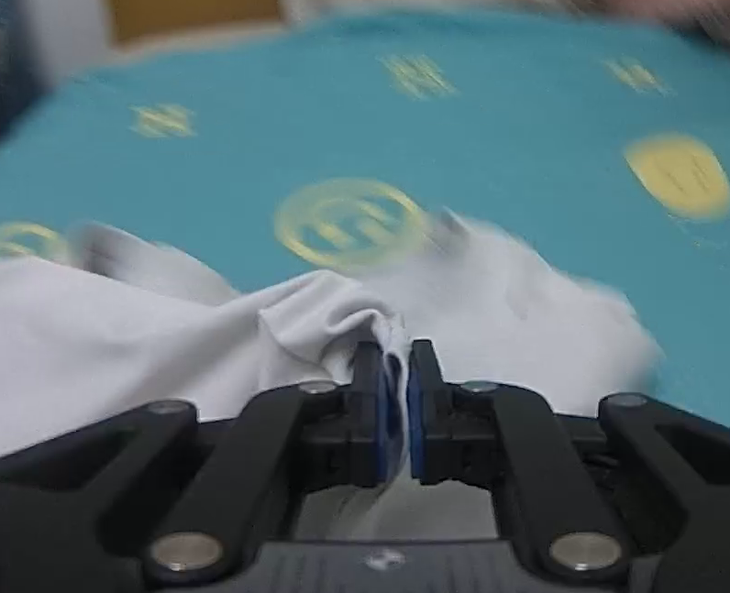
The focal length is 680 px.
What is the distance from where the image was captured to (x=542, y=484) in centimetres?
7.1

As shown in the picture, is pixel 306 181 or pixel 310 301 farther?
pixel 306 181

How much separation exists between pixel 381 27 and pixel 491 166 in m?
0.240

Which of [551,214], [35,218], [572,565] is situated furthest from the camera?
[35,218]

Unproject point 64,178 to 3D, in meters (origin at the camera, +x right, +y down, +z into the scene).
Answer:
(-0.210, -0.077, 0.438)

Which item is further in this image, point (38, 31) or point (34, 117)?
point (38, 31)

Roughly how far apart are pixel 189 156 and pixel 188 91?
120mm

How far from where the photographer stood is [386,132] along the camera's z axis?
44.3 centimetres

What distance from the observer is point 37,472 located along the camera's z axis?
7.1 cm

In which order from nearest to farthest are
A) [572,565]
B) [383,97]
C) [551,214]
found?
[572,565] < [551,214] < [383,97]

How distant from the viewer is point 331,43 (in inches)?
22.10

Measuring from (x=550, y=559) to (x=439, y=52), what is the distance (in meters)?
0.527

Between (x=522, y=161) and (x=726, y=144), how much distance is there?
14.9 centimetres

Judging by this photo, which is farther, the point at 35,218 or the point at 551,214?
the point at 35,218

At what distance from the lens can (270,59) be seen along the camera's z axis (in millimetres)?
562

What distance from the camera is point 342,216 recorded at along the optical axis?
366 mm

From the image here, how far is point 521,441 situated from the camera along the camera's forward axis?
8.5 centimetres

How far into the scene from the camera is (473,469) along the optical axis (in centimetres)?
9.9

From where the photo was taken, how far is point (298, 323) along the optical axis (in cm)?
16.1

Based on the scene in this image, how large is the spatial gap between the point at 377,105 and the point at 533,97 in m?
0.114

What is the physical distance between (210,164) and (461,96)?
7.37 inches

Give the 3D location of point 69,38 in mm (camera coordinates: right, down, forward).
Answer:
(-462, -382, 926)

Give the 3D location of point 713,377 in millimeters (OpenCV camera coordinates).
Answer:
(143, 37, 254)
